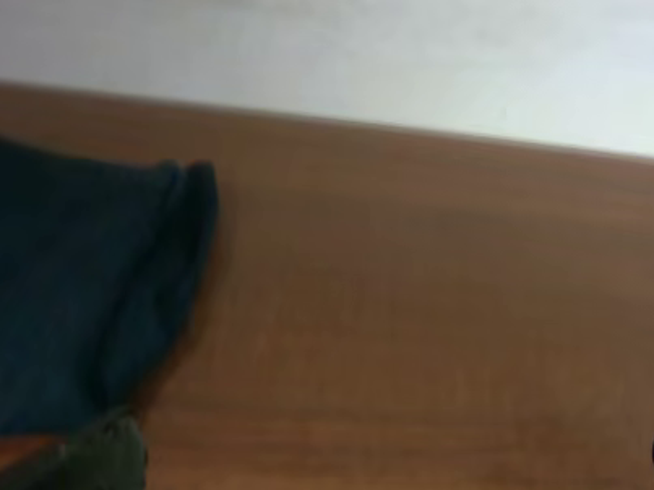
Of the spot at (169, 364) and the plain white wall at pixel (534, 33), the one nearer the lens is the spot at (169, 364).
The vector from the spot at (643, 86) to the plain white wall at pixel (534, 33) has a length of 143 millimeters.
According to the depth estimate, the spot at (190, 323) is 377 millimeters from the camera.
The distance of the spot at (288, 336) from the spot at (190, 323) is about 67 millimeters.
